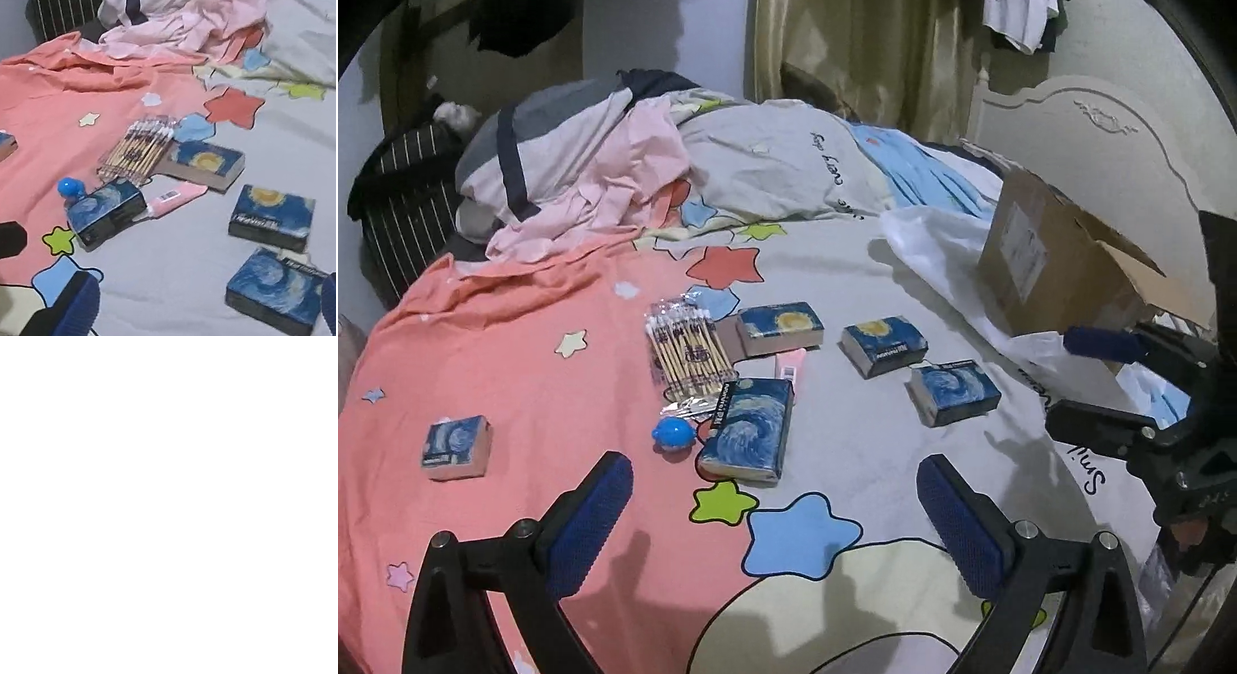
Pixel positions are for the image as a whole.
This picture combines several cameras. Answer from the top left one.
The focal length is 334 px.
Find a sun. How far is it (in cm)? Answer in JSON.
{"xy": [267, 196], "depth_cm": 27.0}
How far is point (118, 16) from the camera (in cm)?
62.6
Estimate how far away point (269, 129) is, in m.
0.382
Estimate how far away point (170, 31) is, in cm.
57.0
